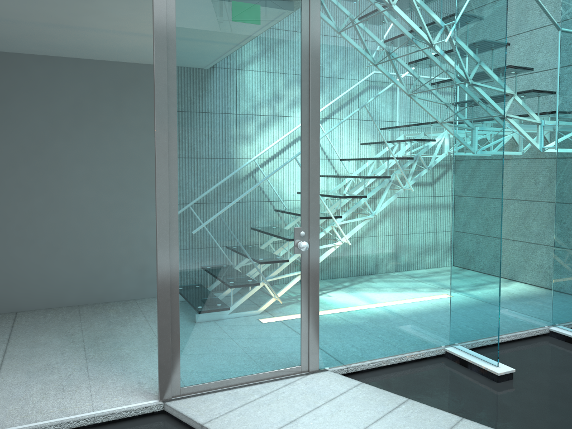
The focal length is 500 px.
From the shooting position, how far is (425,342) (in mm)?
3047

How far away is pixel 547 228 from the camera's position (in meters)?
3.45

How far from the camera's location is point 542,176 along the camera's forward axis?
340 cm

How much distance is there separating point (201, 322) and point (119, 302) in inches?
77.7

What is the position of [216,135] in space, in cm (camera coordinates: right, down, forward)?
(-34, -30, 243)

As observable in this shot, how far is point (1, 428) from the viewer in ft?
7.00

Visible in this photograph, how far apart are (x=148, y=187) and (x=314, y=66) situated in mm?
2179

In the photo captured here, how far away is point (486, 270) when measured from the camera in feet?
9.33

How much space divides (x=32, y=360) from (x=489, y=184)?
2.83 m

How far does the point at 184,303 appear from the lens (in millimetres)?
2411

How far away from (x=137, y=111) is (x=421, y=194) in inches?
97.9

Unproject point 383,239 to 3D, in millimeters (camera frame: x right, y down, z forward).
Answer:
(566, 247, 2875)

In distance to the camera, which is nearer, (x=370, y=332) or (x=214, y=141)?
(x=214, y=141)

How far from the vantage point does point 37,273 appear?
392 cm

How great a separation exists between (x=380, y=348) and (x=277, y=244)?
93 cm

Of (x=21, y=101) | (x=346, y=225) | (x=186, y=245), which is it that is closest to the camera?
(x=186, y=245)

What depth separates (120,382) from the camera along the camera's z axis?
2.59 meters

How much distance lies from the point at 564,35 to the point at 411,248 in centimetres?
186

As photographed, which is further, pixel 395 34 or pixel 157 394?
pixel 395 34

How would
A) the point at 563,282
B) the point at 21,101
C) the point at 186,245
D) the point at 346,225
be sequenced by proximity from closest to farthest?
the point at 186,245, the point at 346,225, the point at 563,282, the point at 21,101

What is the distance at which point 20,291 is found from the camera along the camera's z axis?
12.7ft

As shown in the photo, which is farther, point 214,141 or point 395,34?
point 395,34

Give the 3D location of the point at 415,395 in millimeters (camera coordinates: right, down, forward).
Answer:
(674, 1030, 2570)
